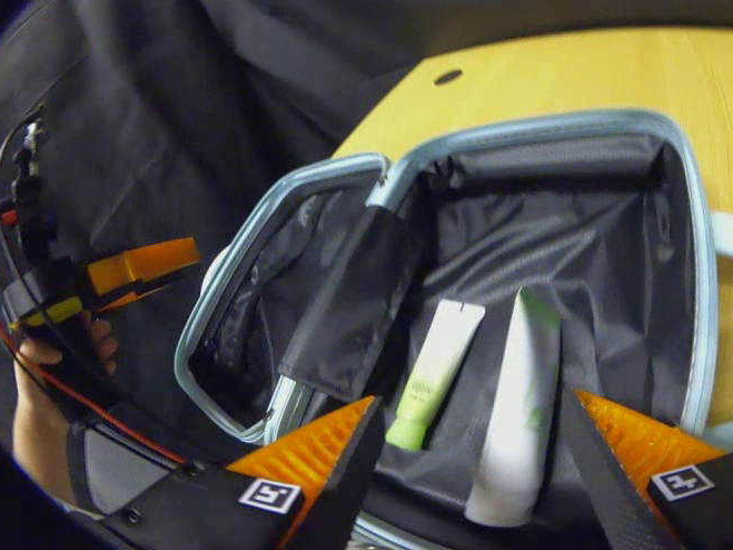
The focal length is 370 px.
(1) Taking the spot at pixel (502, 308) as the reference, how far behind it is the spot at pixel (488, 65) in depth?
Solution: 19.7 cm.
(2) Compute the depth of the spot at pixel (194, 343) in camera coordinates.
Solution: 38.5 cm.
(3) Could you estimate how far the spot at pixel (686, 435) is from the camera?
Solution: 7.0 cm.
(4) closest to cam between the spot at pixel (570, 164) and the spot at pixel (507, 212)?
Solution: The spot at pixel (570, 164).
